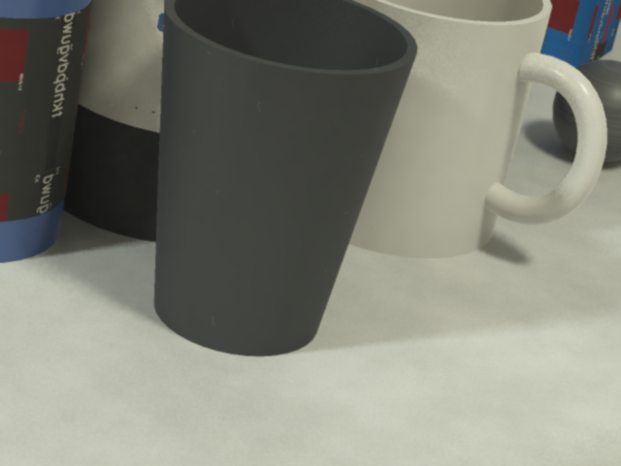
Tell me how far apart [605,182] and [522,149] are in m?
0.038

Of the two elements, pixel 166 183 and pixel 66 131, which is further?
pixel 66 131

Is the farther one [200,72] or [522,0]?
[522,0]

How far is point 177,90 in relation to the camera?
491mm

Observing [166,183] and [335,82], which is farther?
[166,183]

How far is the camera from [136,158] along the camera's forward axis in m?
0.566

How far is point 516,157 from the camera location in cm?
70.9

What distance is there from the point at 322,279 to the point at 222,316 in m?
0.032

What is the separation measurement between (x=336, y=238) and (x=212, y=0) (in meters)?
0.083

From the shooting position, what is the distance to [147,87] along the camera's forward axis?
555 millimetres

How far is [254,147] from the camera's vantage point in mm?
483

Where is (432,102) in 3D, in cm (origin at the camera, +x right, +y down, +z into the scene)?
(4.1, -4.4, 57.9)

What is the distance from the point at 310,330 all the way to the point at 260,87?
0.092m

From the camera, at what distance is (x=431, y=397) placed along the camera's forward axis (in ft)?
1.708

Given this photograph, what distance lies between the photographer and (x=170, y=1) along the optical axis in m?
0.501

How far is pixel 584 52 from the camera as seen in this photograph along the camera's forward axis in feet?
2.676

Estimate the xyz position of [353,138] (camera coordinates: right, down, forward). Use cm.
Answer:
(1.2, -2.7, 48.9)

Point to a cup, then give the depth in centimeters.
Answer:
(267,161), 48.5 centimeters
